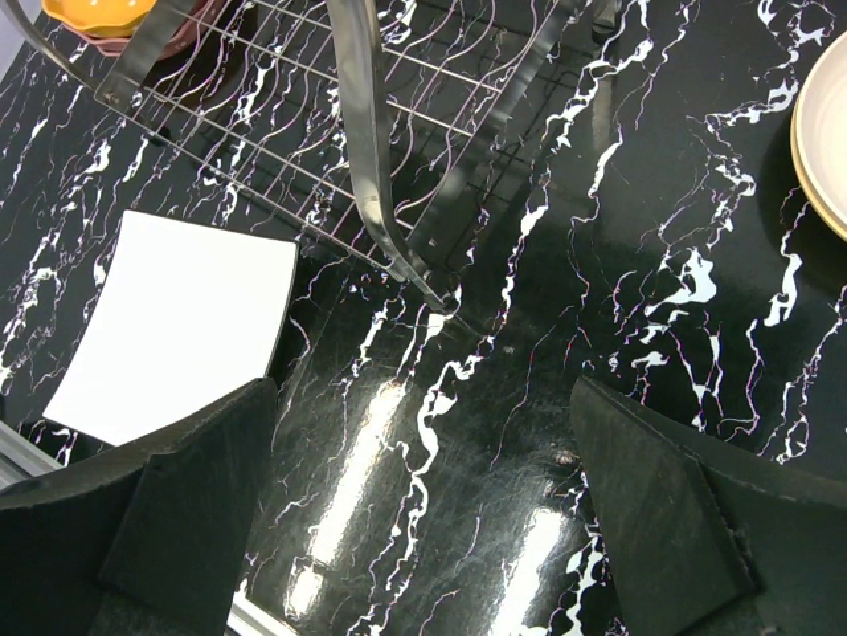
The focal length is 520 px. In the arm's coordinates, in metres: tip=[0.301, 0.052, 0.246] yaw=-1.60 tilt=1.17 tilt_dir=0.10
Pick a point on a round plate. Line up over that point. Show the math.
Round plate: pixel (818, 122)
Spot straight below the gripper: (521, 441)
Offset right in the image ~ 0.207 m
Offset up in the image ~ 0.196 m
Image right, in the arm's axes = (cos(yaw), sin(yaw)) = (cos(-1.60), sin(-1.60)) = (-0.029, -1.000)
Image up, in the arm's axes = (-sin(yaw), cos(yaw)) = (1.000, -0.029)
Move = offset right * image right + offset up * image up = 0.207 * (-0.029, -1.000) + 0.196 * (1.000, -0.029) = (0.190, -0.213) m
New position = tip + move = (0.301, 0.052) + (0.190, -0.213) = (0.491, -0.161) m
Length of the move = sqrt(0.190**2 + (-0.213)**2) = 0.285 m
Lined up before the move (within 0.02 m)? 0.285 >= 0.02, so no
